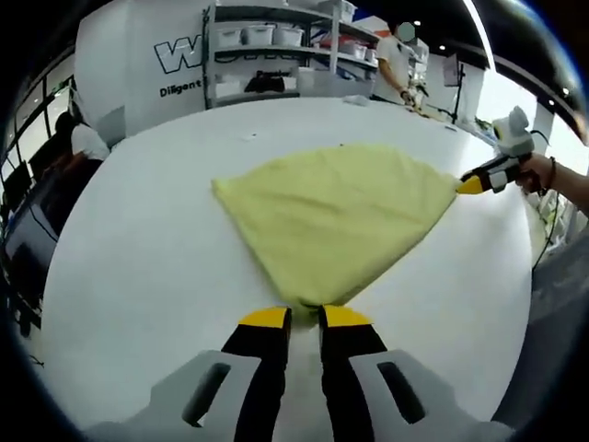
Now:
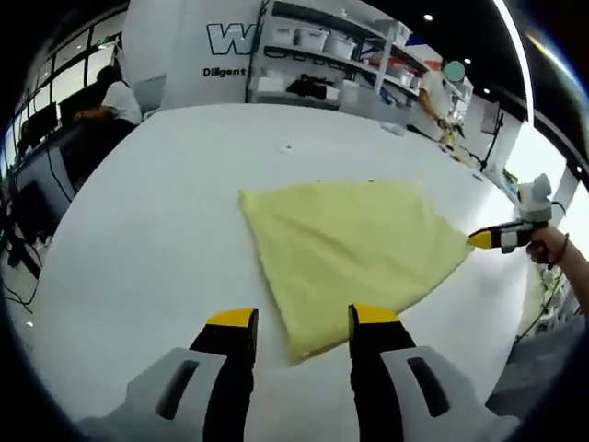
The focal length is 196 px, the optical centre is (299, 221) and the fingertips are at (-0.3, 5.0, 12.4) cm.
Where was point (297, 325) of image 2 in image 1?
[291, 285]
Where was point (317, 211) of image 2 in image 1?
[291, 180]
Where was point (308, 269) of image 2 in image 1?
[293, 231]
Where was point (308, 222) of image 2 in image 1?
[284, 191]
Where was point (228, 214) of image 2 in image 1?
[205, 206]
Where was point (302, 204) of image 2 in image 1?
[275, 177]
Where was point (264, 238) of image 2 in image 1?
[243, 214]
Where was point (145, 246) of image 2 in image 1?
[131, 257]
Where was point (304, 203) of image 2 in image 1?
[276, 176]
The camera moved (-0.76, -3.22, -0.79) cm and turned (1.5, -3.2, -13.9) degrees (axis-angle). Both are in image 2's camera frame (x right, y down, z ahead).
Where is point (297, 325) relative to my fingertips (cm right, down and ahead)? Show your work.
In image 1: (291, 285)
Lens distortion: too large to triangulate
Depth by eye ~ 14.6 cm
Right of the camera ~ -0.2 cm
Down from the camera ~ 8.6 cm
From the fingertips = (right, down, depth) - fingertips = (-0.2, 8.6, 14.6) - (-0.3, 5.0, 12.4) = (0.1, 3.6, 2.2) cm
Between the fingers? no
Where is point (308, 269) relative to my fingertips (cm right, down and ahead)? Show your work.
In image 1: (293, 231)
Lens distortion: small
With the camera's turn undone = (293, 231) rotated by (-1.5, 3.2, 13.9) degrees = (301, 236)
Shift in y = 236 - 269 = -33 px
Pixels from centre = 236 - 221 = 15 px
Depth = (focal length * move down - pixels from centre * move ahead) / shift = (196 * (-3.22) - 15 * (-0.79)) / (-33) = (-631.12 - (-11.85)) / (-33) = -619.27 / (-33) = 18.8 cm
Right of the camera ~ 1.0 cm
Down from the camera ~ 4.7 cm
From the fingertips = (right, down, depth) - fingertips = (1.0, 4.7, 18.8) - (-0.3, 5.0, 12.4) = (1.3, -0.3, 6.4) cm
Between the fingers? no
